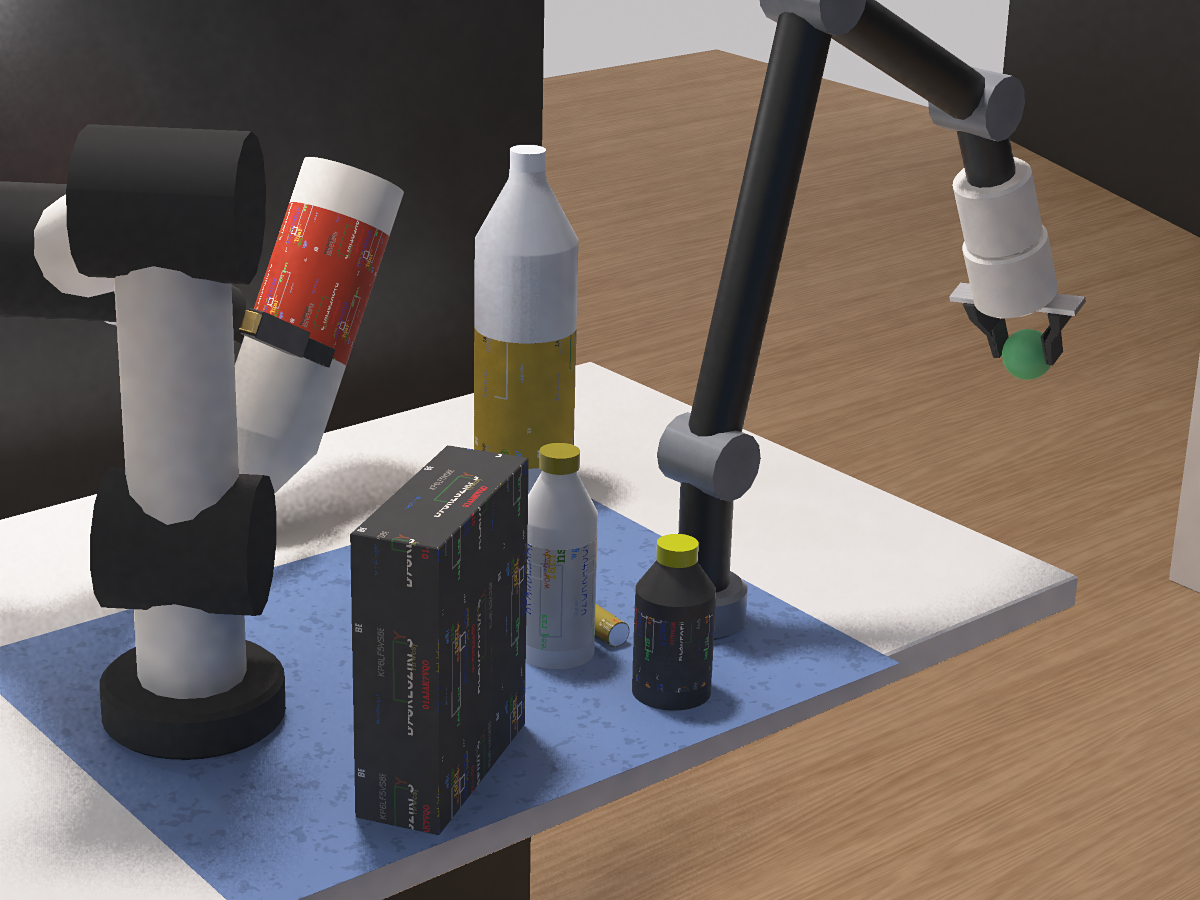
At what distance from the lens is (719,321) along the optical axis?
1.682 meters

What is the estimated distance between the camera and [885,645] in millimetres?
1743

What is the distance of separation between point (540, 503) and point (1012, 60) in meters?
5.463

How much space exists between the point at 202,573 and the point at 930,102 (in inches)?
27.89

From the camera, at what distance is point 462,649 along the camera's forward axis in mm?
1465

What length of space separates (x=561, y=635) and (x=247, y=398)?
0.357 metres

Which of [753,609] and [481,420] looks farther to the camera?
[481,420]

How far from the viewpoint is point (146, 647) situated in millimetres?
1562

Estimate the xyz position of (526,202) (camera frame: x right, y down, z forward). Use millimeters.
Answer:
(-61, -206, 1873)

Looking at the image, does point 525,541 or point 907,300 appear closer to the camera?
point 525,541

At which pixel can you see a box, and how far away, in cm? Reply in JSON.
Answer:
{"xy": [438, 636], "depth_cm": 142.0}

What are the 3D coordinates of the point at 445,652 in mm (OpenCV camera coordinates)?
(-98, 129, 1436)

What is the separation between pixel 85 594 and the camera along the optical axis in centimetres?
178.9

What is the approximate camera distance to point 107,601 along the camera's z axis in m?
1.540

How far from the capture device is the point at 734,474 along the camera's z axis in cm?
169.8

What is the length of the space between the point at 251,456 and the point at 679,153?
4.902 metres

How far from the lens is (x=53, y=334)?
6.580ft
